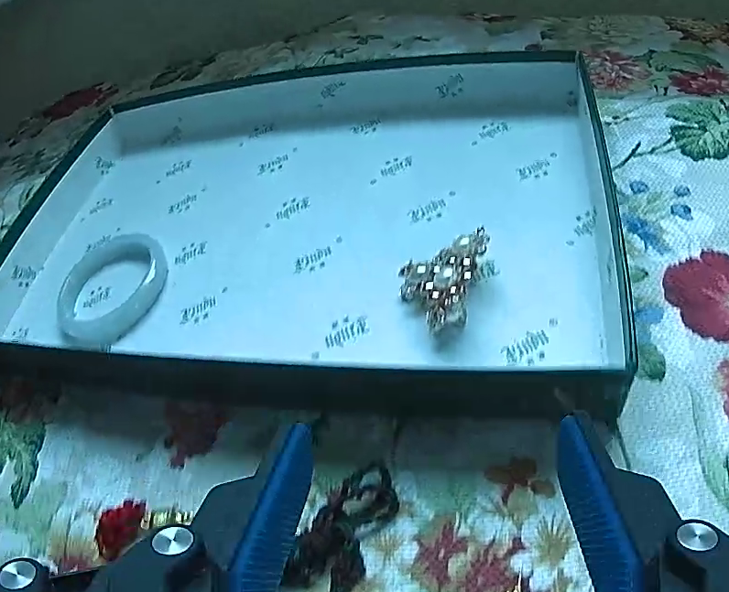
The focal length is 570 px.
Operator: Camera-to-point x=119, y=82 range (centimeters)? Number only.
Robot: 55.4
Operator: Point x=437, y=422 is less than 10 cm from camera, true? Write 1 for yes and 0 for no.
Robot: 0
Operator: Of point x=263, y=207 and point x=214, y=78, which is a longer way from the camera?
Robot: point x=214, y=78
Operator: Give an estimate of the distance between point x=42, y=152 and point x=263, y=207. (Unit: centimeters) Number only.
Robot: 34.5
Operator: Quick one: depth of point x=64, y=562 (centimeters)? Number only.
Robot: 18.7
